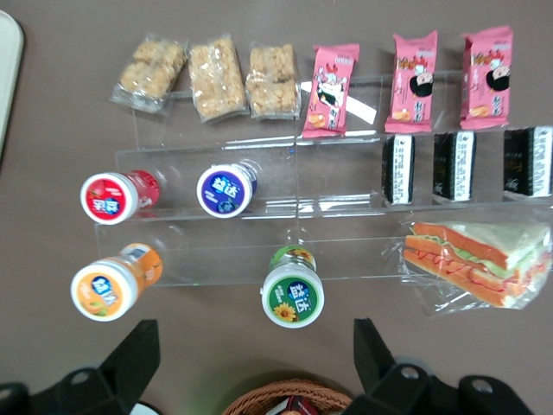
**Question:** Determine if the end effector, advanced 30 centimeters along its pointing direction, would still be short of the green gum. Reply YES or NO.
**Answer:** NO

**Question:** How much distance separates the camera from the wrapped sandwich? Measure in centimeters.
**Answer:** approximately 27.9 centimeters

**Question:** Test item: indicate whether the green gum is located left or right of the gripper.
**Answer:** right

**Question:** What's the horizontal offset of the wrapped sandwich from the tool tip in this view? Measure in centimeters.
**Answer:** 17.3 centimeters right

